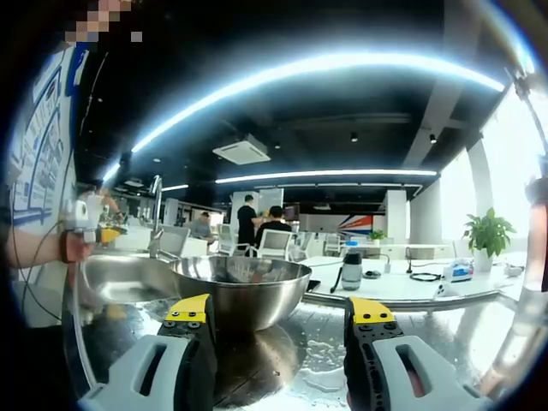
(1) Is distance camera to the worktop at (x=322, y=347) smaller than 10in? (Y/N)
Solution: Y
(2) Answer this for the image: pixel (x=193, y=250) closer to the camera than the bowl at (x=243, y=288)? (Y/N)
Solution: N
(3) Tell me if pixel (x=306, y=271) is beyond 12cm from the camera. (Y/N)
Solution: Y
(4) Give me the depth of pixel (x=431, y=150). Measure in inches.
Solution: about 107in
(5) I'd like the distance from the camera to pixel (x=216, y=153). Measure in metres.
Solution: about 3.49m
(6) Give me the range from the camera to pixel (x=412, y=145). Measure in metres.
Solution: about 2.77m
